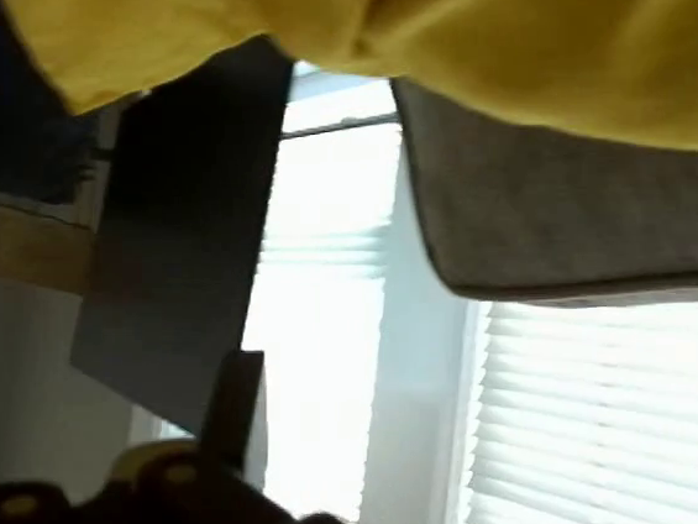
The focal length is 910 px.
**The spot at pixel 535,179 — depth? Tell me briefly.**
Somewhere near 48.4 cm.

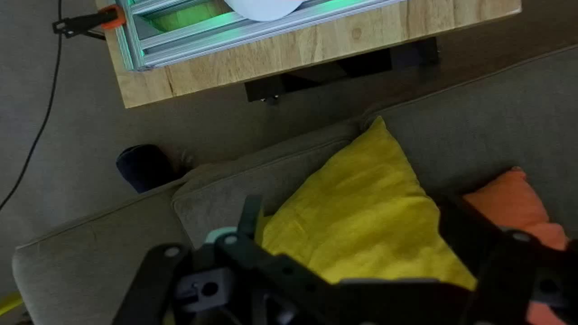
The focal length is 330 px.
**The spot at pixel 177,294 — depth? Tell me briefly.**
Somewhere near 9.2 cm.

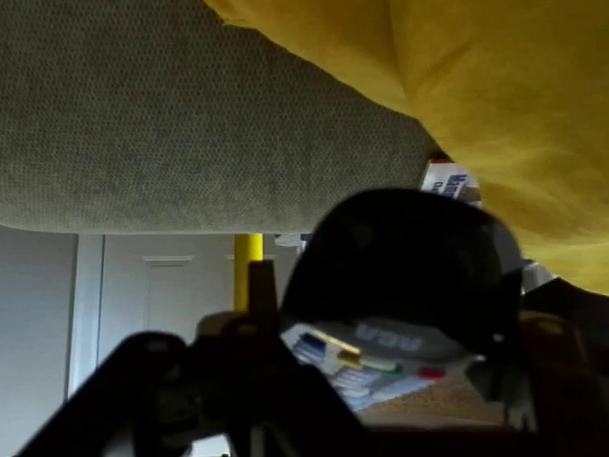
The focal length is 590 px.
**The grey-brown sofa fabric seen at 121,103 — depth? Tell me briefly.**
Somewhere near 31.5 cm.

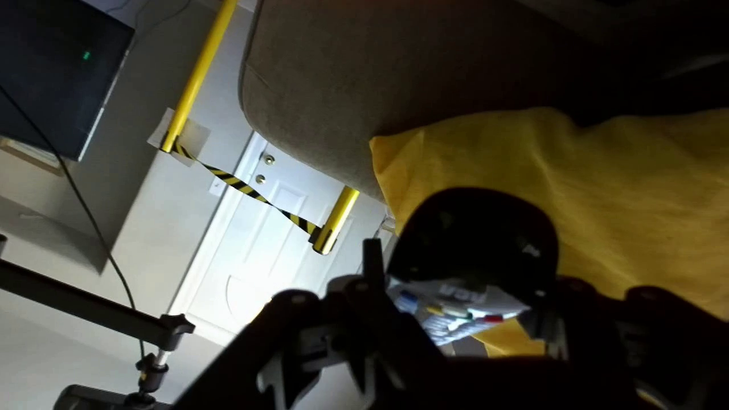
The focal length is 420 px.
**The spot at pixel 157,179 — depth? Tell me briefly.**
Somewhere near 259.0 cm.

